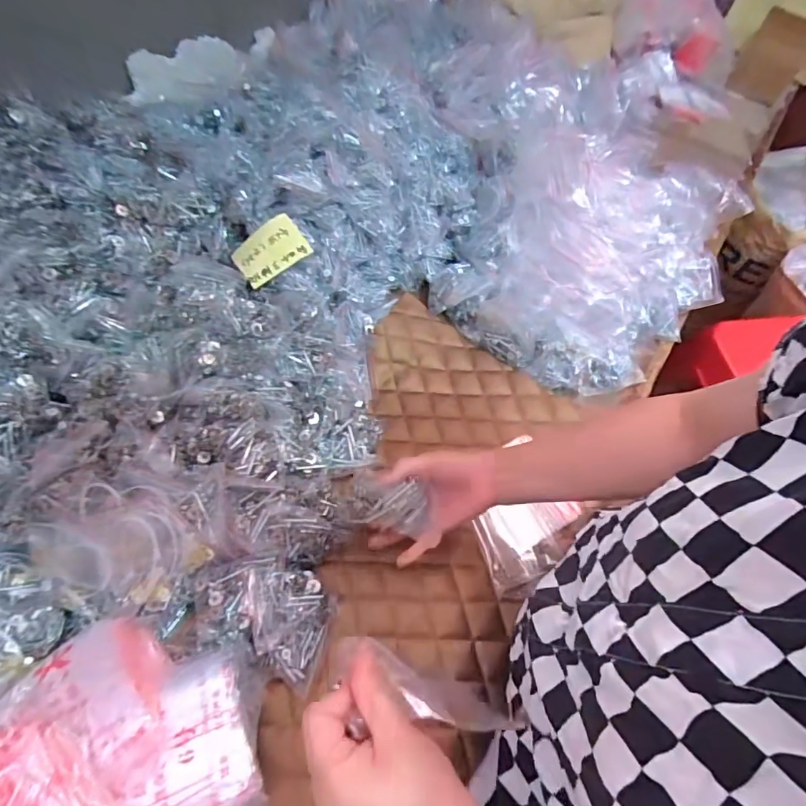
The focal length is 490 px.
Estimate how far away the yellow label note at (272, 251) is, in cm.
64.1
